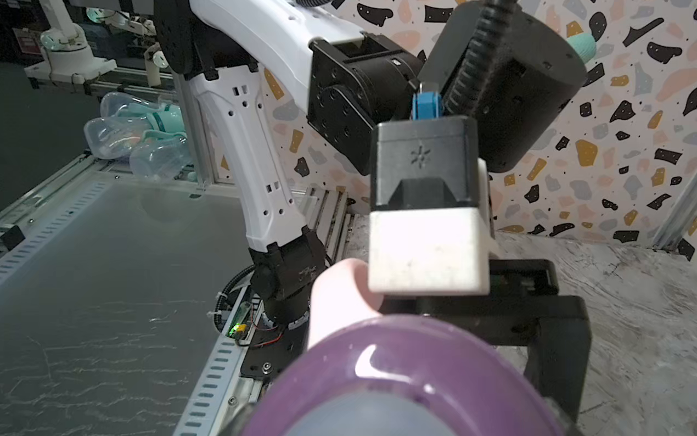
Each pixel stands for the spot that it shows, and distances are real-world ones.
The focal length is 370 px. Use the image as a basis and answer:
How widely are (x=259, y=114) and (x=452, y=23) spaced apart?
28.7 cm

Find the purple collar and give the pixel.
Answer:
(393, 357)

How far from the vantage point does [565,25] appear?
574mm

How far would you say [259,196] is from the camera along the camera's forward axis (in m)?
0.433

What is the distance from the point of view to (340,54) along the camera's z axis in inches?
8.96

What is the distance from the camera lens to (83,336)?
0.554m

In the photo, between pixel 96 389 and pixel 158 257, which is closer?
pixel 96 389

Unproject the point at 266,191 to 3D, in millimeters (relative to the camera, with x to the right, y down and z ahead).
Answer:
(-88, -28, 434)

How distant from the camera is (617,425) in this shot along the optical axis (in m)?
0.447

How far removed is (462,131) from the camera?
9.6cm

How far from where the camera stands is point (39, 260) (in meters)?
0.655

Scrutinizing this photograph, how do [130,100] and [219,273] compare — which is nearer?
[219,273]

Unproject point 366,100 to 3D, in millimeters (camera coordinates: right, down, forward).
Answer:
(12, -63, 212)

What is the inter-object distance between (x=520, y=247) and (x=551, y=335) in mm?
629

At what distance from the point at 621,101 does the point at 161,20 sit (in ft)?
2.381

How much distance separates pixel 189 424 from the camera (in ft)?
1.527

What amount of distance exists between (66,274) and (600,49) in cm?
93.6

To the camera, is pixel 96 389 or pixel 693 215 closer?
pixel 96 389
